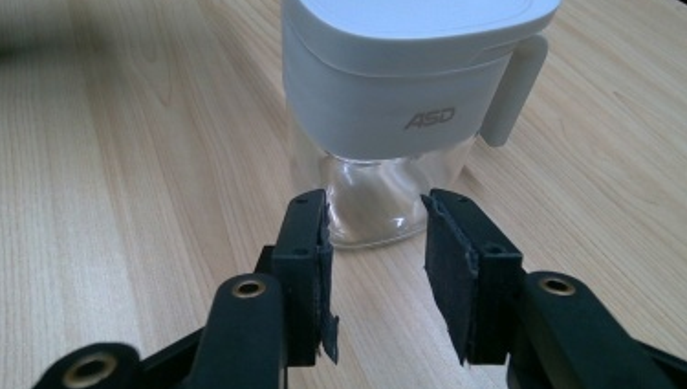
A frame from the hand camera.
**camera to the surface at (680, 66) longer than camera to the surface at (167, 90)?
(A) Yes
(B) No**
(A)

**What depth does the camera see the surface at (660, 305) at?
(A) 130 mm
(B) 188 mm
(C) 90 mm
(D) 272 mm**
(B)

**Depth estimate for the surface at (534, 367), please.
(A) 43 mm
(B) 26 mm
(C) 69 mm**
(C)

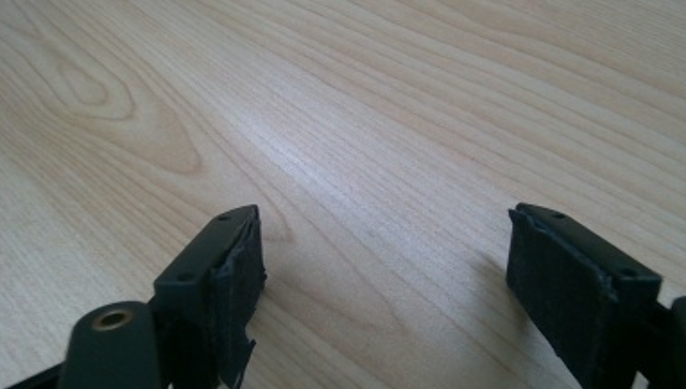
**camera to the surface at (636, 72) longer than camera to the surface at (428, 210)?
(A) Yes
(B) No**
(A)

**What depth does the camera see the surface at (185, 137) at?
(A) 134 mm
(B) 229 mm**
(A)

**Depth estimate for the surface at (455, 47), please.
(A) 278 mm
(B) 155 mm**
(B)

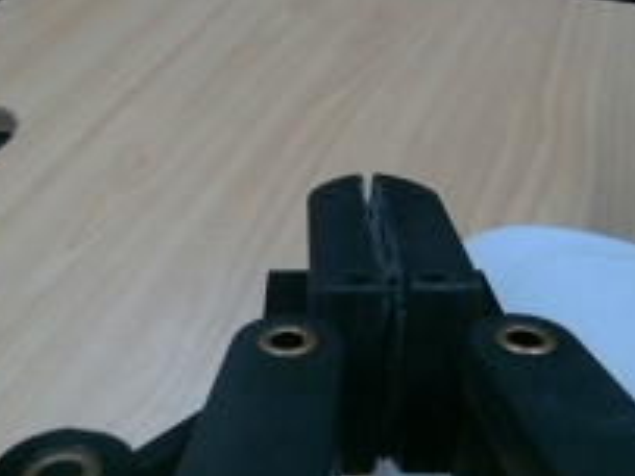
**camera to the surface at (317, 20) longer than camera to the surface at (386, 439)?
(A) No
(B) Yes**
(B)

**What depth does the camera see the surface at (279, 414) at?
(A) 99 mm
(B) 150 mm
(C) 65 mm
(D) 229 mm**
(C)

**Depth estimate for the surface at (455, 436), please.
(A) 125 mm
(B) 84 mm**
(B)

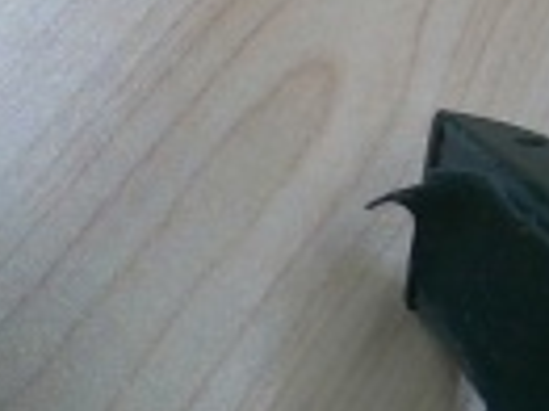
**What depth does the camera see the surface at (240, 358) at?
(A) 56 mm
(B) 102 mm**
(B)

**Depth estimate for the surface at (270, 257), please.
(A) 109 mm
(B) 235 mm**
(A)

